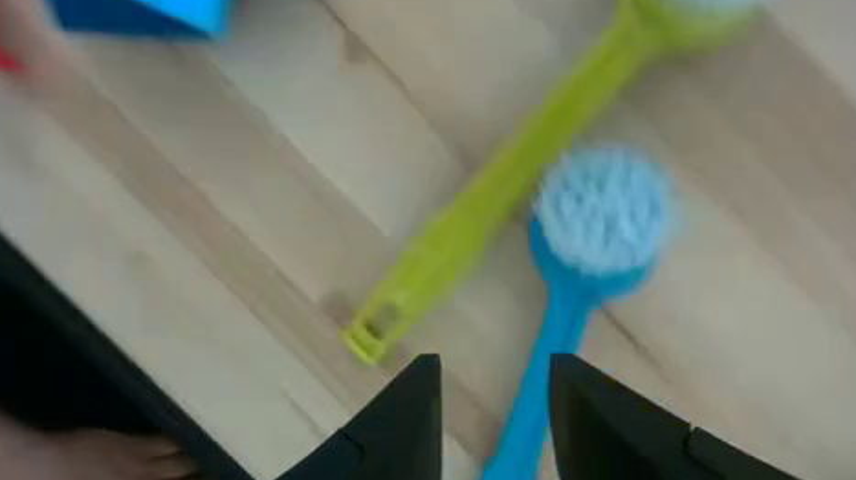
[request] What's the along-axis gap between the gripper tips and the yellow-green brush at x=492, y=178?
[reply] 9.2 cm
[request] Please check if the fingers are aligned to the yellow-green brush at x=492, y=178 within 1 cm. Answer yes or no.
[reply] no
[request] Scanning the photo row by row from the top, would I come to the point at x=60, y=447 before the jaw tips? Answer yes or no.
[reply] no
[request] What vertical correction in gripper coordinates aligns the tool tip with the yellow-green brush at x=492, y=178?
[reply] up 2.2 cm
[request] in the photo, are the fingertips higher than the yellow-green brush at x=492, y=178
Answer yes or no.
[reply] no
